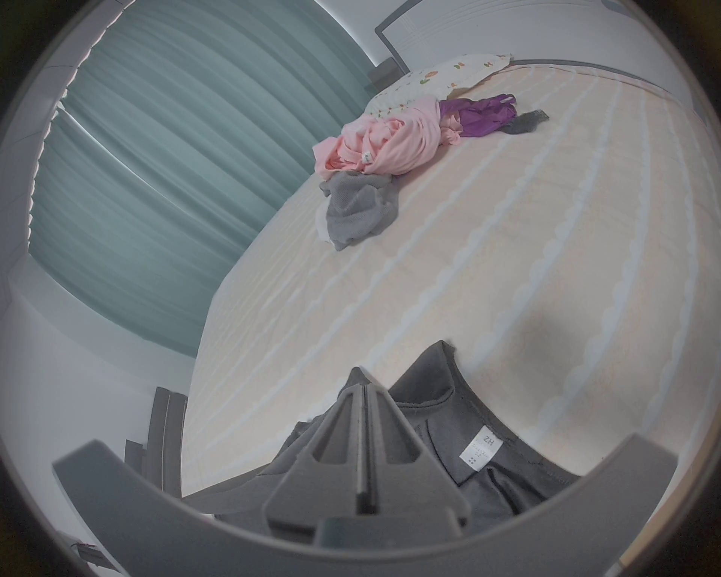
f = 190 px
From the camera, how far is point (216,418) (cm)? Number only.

37.4

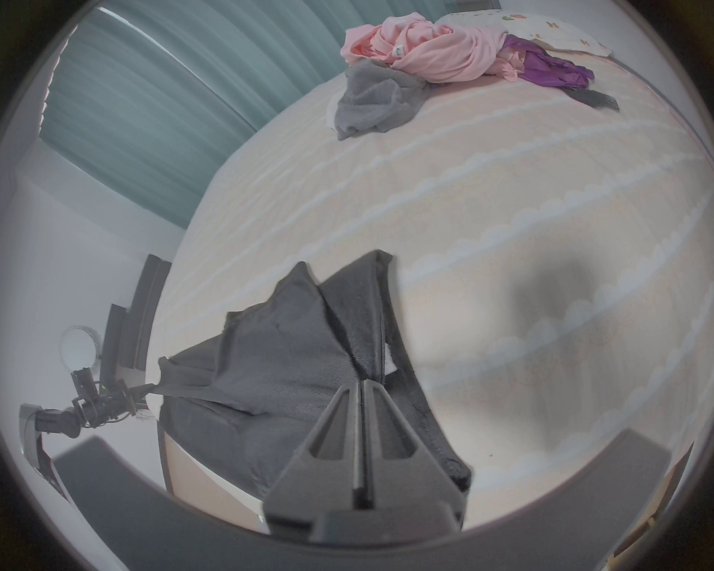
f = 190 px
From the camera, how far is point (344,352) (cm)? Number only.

12.9

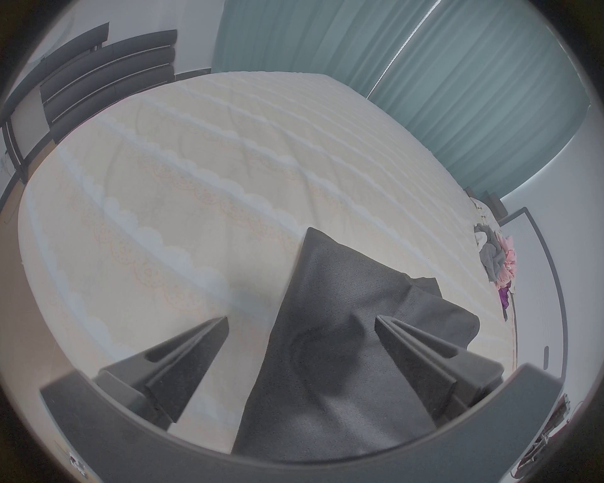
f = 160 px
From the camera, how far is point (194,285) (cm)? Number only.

9.5

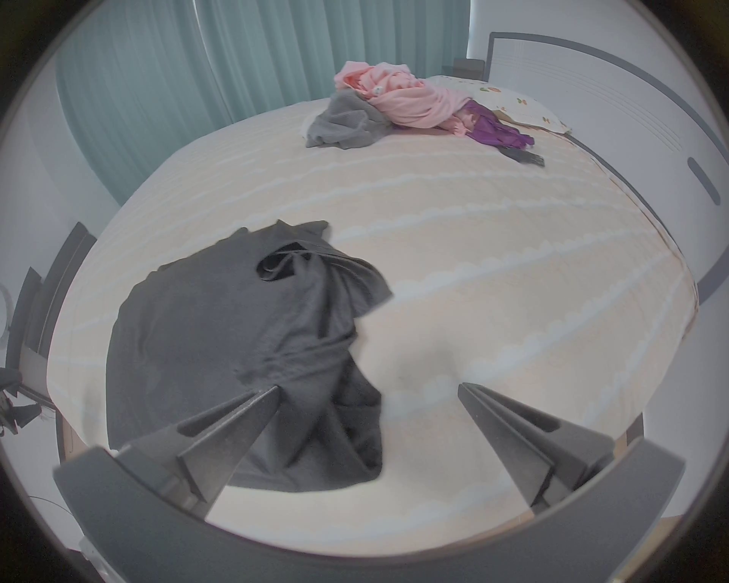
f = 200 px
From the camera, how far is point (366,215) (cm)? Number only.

19.9

